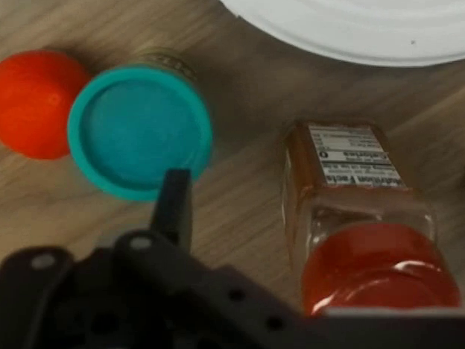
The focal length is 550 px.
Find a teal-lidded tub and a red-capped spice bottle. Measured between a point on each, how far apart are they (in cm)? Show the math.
Teal-lidded tub: at (141, 130), depth ≈ 19.4 cm
Red-capped spice bottle: at (353, 192), depth ≈ 17.7 cm
Offset across the image ≈ 7.4 cm
Depth offset = 19.4 − 17.7 = 1.7 cm
Total distance = √(offset across the image² + depth offset²) = √(7.4² + 1.7²) = 7.6 cm
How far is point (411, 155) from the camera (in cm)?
25.3
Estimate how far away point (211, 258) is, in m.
0.274
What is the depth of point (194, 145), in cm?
19.4
